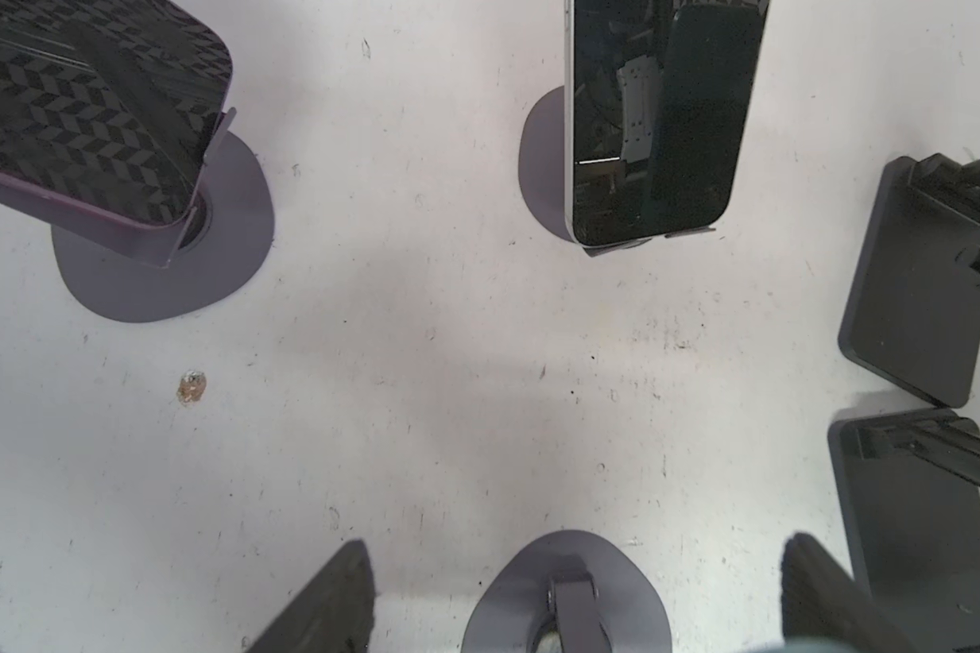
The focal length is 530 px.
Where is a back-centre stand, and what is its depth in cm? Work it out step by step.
Location: (541, 164)
Opposite edges: (539, 98), (546, 229)
Size in the image = sqrt((546 - 539)^2 + (229 - 98)^2) = 131 px
Physical size: about 6.7 cm
Depth = focal length * physical size / size in the image = 530 * 6.7 / 131 = 27.1 cm
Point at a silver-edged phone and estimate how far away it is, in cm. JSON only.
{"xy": [671, 16], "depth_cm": 18.1}
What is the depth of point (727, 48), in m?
0.191
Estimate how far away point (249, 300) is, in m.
0.233
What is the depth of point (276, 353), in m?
0.230
